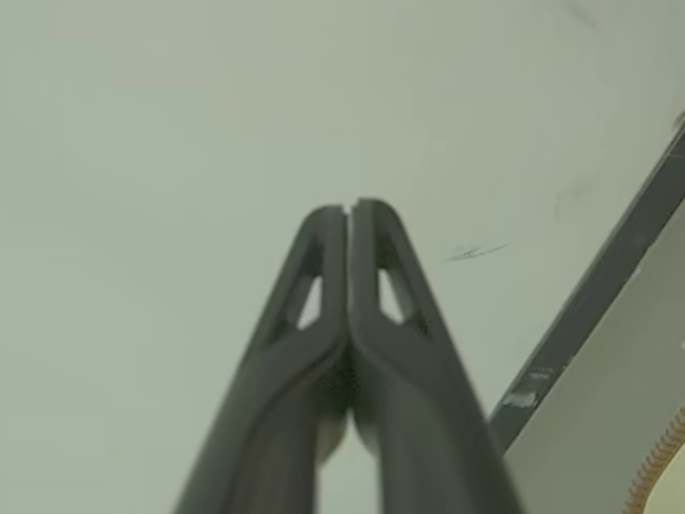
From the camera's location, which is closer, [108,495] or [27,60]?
[27,60]

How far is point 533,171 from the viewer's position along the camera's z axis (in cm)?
66.4

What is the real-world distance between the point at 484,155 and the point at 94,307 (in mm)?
378

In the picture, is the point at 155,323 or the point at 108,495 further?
the point at 108,495

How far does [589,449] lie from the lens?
31.24 inches

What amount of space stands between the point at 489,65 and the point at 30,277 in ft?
1.413

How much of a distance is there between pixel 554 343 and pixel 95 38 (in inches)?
21.57

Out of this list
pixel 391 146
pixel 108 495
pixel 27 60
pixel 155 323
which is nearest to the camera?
pixel 27 60

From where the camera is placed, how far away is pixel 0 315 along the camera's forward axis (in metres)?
0.709

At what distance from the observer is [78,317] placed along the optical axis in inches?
28.42

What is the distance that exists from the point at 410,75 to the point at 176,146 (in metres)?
0.190

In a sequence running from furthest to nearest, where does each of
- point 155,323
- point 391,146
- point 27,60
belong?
1. point 155,323
2. point 391,146
3. point 27,60

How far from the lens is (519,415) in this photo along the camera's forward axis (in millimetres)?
901

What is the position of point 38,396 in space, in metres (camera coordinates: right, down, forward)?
(-0.313, 0.143, 0.794)

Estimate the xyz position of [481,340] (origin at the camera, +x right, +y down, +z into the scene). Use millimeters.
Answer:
(141, 86, 814)

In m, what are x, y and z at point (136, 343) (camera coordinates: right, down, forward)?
(-0.202, 0.085, 0.757)

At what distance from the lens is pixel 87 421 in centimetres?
83.5

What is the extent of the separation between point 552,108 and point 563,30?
0.070 m

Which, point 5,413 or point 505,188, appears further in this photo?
point 5,413

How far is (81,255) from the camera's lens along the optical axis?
67.0 centimetres

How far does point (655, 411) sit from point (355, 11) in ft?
1.453

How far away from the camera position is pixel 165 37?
535 millimetres

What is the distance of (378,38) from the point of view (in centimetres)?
55.6
